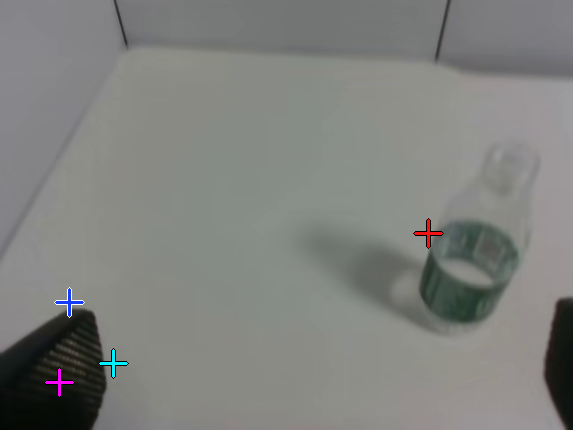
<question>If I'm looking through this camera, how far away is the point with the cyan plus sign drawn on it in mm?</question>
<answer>403 mm</answer>
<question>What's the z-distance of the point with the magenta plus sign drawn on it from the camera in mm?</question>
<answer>87 mm</answer>
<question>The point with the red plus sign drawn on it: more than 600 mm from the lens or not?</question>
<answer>No</answer>
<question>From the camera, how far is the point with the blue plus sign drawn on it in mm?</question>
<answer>442 mm</answer>
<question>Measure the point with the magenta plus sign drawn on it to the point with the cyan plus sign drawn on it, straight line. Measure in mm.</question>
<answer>354 mm</answer>
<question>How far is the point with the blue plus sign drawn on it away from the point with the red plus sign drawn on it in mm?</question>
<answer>375 mm</answer>
